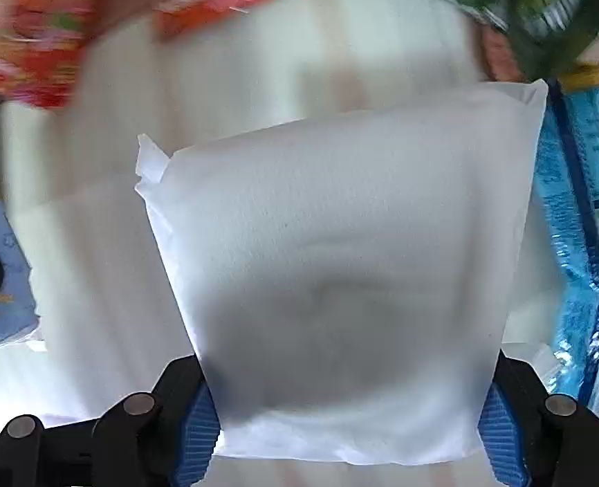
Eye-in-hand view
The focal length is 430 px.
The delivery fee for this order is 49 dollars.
I'd like the distance from the camera to the white soft packet at column 345, row 239. Roughly is fine. Answer: 0.08 m
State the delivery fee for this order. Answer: 49 dollars
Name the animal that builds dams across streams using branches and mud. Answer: The beaver
0.13 m: is the spot at column 452, row 173 farther than that from the camera? Answer: no
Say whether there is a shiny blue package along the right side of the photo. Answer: Yes, there is.
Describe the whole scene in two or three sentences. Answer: A gripper with black and blue fingers is around a plain white, soft-looking packet above a pale surface with faint stripes. Colourful items lie around the edges, including red patterned ones at the top left and a shiny blue package on the right. The background is somewhat blurry.
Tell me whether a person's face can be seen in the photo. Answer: No, no face.
